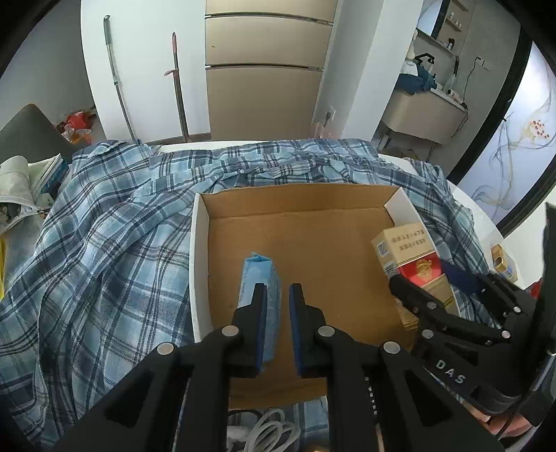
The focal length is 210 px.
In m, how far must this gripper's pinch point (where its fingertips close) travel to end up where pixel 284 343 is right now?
0.066

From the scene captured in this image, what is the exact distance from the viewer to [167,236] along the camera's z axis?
20.2cm

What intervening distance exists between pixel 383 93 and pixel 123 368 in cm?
144.5

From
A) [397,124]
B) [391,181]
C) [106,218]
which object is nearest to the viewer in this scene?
[106,218]

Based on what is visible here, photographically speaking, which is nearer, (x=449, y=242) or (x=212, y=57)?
(x=449, y=242)

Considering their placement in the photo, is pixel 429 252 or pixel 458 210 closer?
pixel 429 252

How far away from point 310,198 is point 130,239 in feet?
0.650

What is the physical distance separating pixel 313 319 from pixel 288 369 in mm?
95

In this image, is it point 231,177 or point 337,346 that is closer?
point 337,346

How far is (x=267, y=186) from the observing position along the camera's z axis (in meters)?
0.204

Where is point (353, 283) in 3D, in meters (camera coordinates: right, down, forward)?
(0.076, 0.050, 0.203)

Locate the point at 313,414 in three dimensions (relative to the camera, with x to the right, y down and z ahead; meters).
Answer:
(0.030, 0.152, 0.131)

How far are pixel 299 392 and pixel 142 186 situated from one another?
0.287m

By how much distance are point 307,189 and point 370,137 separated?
1.312 m

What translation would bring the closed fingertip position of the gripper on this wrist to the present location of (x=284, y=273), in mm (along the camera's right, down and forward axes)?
(6, 2, 70)

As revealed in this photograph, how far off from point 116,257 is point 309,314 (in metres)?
0.192

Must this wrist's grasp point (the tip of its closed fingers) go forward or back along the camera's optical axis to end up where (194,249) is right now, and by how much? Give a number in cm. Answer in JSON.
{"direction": "forward", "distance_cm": 2.7}

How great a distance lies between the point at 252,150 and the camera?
0.288m

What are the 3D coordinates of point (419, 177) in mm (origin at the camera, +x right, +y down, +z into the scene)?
(228, -91, 280)

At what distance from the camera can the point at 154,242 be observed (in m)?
0.201

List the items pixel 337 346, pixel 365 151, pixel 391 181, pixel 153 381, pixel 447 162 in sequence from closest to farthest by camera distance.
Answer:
pixel 153 381 → pixel 337 346 → pixel 391 181 → pixel 365 151 → pixel 447 162

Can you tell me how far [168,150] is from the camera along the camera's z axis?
284 millimetres

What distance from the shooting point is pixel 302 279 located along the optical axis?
7.86 inches

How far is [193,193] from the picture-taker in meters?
0.236

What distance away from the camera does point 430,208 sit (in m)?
0.260

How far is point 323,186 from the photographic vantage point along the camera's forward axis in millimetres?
218

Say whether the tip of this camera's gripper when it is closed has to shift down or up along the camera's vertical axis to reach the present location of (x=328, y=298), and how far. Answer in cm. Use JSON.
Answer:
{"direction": "down", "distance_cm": 2.5}
